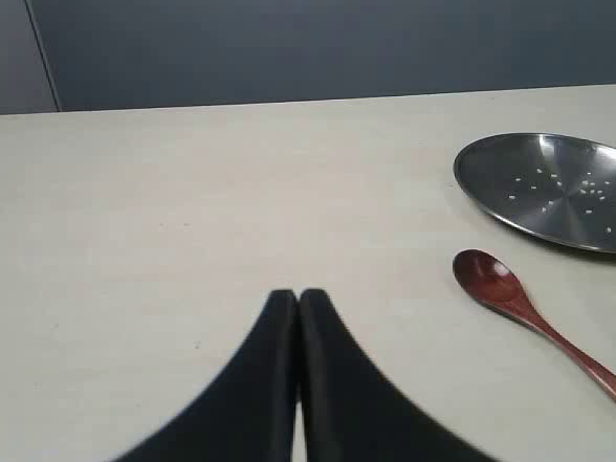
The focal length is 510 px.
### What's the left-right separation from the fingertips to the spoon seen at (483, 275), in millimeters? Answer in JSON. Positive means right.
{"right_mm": 140}

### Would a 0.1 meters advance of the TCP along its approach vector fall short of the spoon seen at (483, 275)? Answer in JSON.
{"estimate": true}

